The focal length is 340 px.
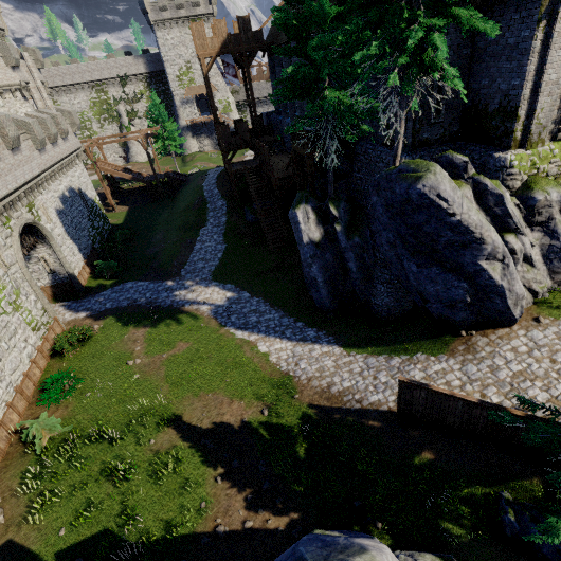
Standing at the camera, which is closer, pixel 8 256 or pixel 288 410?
pixel 288 410

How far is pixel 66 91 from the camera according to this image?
195 feet

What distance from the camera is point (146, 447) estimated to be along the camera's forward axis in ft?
45.9

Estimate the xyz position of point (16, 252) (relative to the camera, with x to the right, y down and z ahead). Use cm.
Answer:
(-1506, -157, 2002)

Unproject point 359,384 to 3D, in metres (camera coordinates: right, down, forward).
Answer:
(3.36, 4.43, 14.12)

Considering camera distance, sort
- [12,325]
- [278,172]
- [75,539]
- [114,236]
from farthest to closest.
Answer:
[114,236], [278,172], [12,325], [75,539]

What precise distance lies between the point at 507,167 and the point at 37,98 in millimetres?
45076

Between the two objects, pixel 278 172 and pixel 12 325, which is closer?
pixel 12 325

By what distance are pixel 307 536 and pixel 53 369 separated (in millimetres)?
17524

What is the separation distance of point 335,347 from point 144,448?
31.2 feet

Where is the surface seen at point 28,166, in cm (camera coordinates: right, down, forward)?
(-1661, -747, 2321)

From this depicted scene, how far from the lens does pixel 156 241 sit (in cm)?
3213

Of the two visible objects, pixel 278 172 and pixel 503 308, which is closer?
pixel 503 308

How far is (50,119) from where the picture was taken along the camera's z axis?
90.8 ft

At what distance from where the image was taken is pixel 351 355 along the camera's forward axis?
52.5 ft

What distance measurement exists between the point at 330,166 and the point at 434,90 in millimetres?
5632

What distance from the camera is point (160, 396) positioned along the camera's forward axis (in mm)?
16457

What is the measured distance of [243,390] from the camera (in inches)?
628

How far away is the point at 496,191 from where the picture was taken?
40.8 feet

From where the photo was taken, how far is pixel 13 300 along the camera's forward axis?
738 inches

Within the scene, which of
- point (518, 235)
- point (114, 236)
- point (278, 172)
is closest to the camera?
point (518, 235)

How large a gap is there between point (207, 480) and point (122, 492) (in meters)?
3.19

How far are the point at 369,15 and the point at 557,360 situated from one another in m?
12.9
